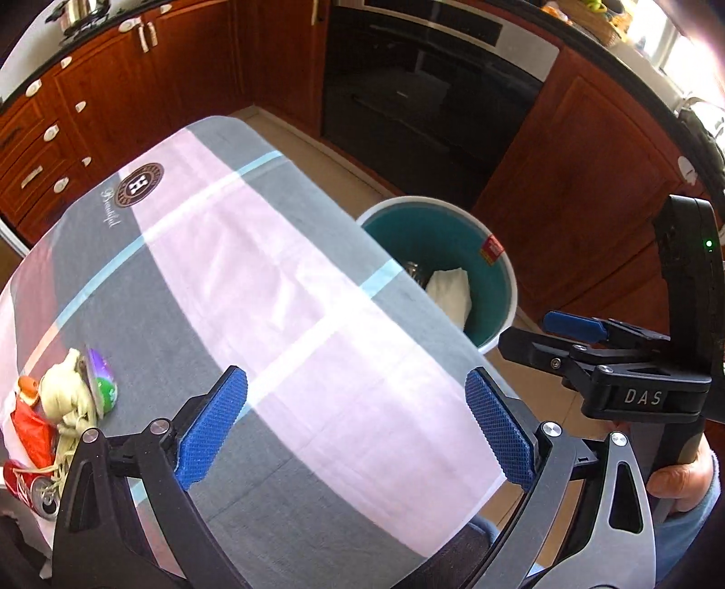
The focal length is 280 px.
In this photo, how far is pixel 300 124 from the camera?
95.3 cm

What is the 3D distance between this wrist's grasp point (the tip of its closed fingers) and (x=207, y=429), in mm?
75

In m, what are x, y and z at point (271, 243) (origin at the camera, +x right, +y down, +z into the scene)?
(-0.078, -0.048, 0.253)

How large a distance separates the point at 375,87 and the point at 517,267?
0.629 m

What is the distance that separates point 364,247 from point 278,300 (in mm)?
94

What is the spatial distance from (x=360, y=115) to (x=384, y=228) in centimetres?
55.9

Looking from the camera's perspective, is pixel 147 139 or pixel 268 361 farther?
pixel 147 139

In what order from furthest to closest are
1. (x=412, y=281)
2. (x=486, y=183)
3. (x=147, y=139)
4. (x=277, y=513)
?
(x=147, y=139)
(x=486, y=183)
(x=412, y=281)
(x=277, y=513)

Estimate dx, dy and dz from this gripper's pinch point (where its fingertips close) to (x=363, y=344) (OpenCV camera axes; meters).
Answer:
(0.008, 0.005, 0.091)

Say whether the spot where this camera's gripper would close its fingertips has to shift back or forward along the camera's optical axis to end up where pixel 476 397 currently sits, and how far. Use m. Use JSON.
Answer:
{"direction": "back", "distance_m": 0.032}

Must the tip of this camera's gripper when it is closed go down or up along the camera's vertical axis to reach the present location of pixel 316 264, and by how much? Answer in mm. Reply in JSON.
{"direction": "up", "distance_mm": 62}

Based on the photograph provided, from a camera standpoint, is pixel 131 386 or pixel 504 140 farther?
pixel 504 140

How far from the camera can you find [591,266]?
1.545 feet

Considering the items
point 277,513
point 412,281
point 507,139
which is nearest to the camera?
point 277,513

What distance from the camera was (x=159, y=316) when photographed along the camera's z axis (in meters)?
0.210

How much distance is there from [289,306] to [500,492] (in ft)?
2.552

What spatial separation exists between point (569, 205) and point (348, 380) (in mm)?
580

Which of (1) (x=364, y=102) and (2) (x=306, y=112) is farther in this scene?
(2) (x=306, y=112)

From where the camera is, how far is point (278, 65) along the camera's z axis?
2.504 ft

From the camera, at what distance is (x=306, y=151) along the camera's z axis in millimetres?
1002

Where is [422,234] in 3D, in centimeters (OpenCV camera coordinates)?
(10.6, -9.4, 41.4)

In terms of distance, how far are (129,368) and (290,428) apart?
0.159 m

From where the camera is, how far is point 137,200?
264 mm

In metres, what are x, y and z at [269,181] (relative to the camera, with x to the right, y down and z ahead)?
(-0.096, -0.128, 0.288)

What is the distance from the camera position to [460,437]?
0.641ft

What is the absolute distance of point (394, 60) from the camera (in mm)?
503

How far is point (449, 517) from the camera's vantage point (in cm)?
16.4
